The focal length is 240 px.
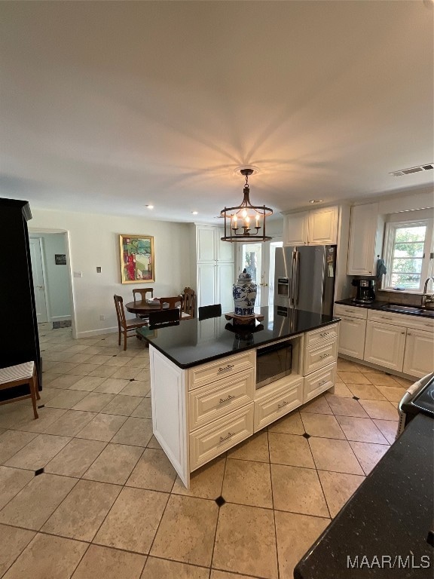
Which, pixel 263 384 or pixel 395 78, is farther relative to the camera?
pixel 263 384

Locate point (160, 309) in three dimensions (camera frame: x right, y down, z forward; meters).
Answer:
(-1.02, 0.36, 4.24)

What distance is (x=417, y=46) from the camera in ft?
3.27

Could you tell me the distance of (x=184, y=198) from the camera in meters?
3.40

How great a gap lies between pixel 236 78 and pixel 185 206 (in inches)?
111

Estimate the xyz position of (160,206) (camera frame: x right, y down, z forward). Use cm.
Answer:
(-94, -136, 391)

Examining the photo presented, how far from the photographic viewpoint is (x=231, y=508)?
1.51 m

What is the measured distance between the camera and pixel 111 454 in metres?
1.92

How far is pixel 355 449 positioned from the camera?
6.47 feet

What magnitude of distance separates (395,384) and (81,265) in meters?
5.42

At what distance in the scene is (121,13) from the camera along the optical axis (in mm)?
850

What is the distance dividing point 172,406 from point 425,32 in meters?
2.30

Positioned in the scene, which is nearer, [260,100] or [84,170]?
[260,100]

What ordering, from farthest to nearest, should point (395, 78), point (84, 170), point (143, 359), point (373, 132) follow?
point (143, 359), point (84, 170), point (373, 132), point (395, 78)

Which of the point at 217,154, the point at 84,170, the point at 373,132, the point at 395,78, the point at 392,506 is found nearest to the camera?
the point at 392,506

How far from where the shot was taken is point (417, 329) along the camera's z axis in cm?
288

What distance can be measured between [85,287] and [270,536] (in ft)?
15.4

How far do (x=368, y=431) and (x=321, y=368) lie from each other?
641 mm

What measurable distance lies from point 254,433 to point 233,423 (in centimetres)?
32

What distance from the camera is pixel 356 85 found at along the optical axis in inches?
47.9

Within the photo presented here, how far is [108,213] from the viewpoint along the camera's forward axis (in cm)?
458

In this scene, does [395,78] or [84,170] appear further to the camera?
[84,170]

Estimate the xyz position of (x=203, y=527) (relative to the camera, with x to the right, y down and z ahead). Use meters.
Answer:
(-0.08, 1.41, 1.40)
